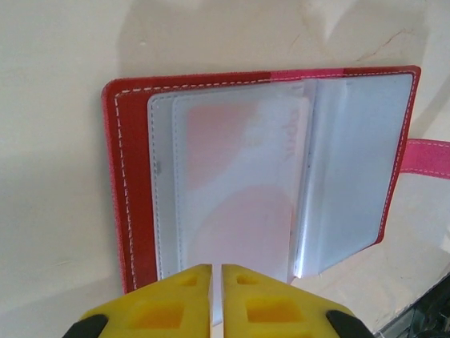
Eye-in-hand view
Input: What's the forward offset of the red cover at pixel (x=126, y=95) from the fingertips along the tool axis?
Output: 1.3 cm.
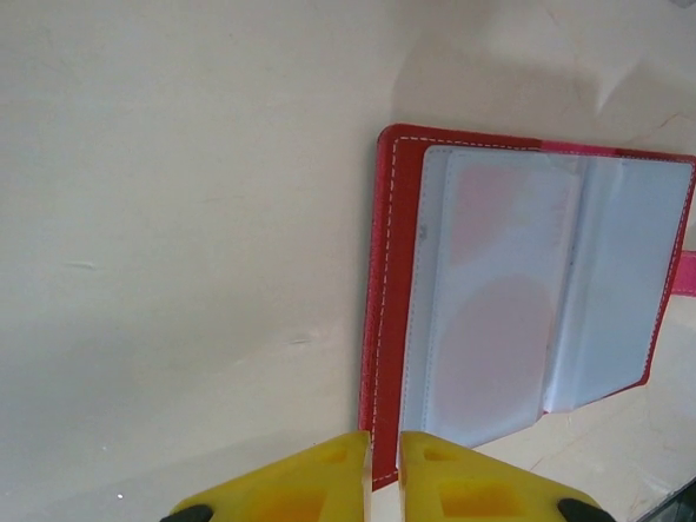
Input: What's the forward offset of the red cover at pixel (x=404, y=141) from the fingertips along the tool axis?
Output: 4.5 cm.
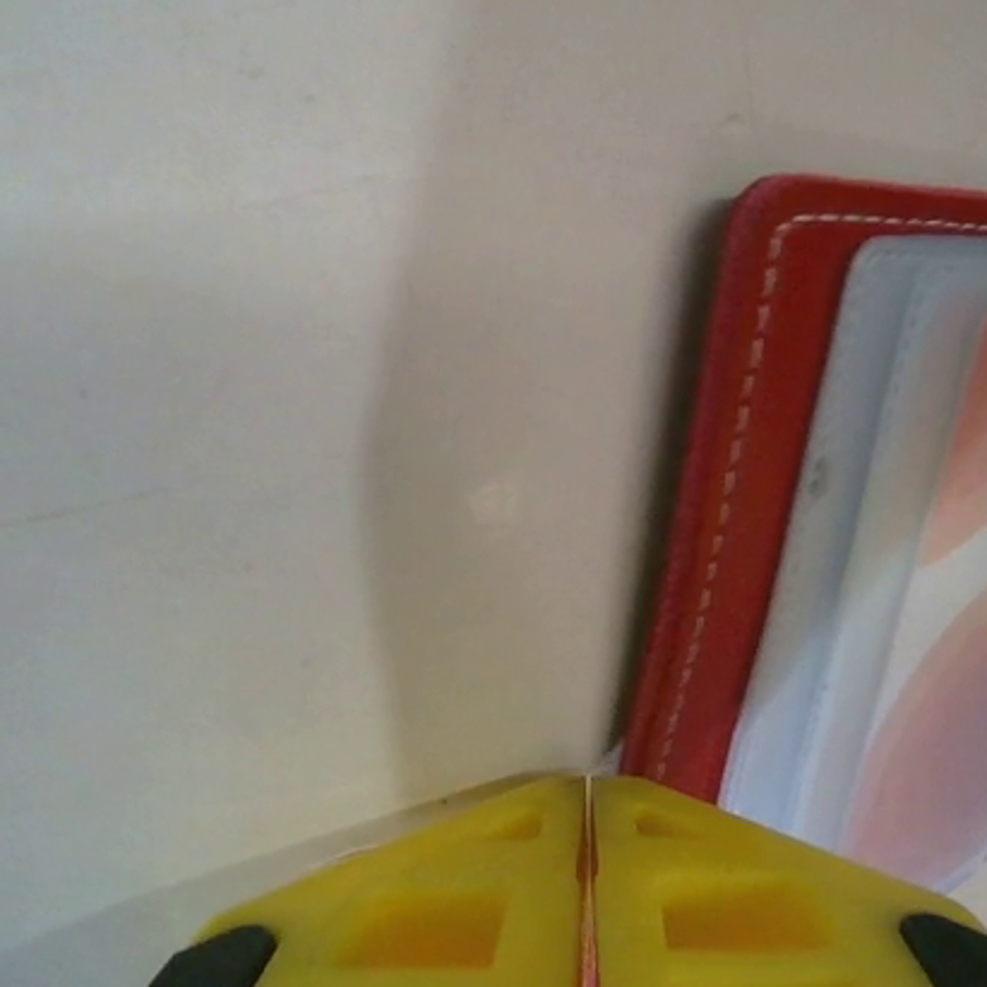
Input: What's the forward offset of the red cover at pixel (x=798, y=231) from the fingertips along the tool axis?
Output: 0.9 cm.
